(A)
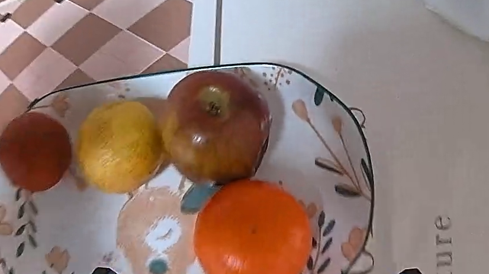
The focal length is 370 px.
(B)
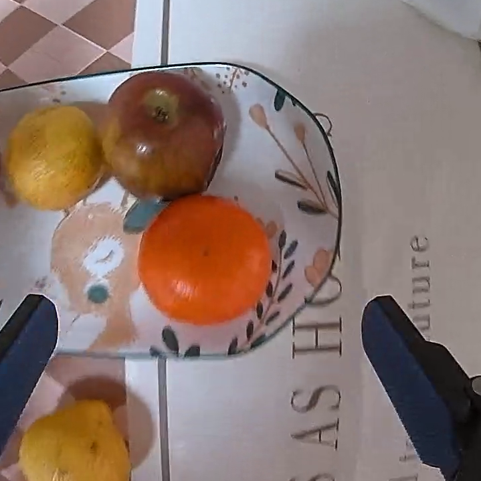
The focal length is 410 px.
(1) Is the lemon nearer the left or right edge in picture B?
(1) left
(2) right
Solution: (1)
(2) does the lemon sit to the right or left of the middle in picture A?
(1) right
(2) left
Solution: (2)
